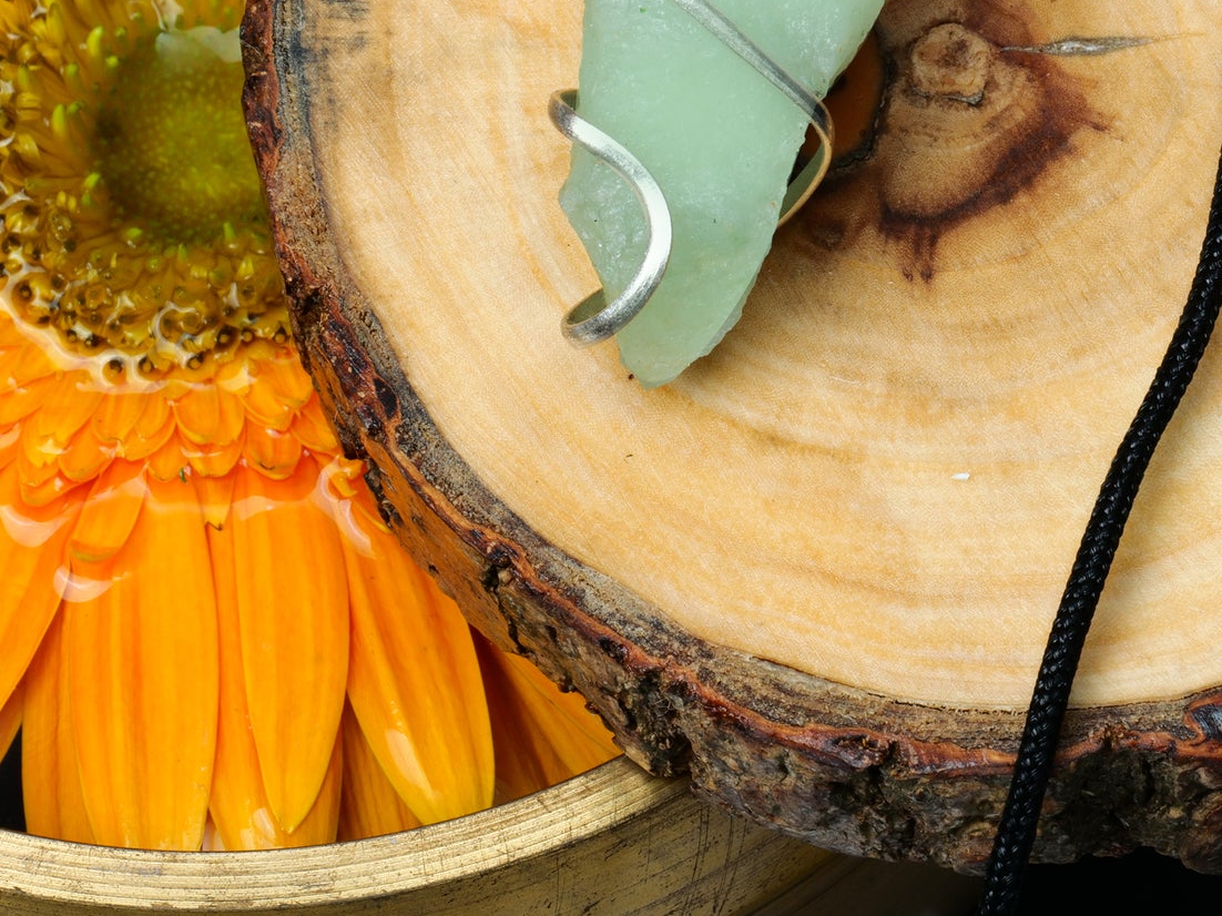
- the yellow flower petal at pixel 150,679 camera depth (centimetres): 22.9
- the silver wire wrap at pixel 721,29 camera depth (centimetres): 19.2
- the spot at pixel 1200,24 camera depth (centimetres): 21.2
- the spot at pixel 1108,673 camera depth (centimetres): 19.4
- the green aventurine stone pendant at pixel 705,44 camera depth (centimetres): 19.5
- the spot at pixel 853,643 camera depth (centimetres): 19.5
